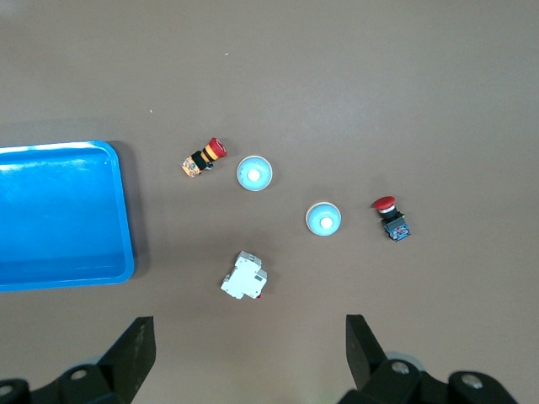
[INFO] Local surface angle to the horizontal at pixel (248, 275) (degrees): 2
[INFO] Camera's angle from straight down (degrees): 10
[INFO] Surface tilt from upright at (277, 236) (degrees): 90
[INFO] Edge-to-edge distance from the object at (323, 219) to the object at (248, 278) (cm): 11
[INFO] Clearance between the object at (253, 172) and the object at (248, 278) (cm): 11
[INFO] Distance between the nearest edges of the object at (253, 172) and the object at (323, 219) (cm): 9
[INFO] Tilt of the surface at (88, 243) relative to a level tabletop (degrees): 1
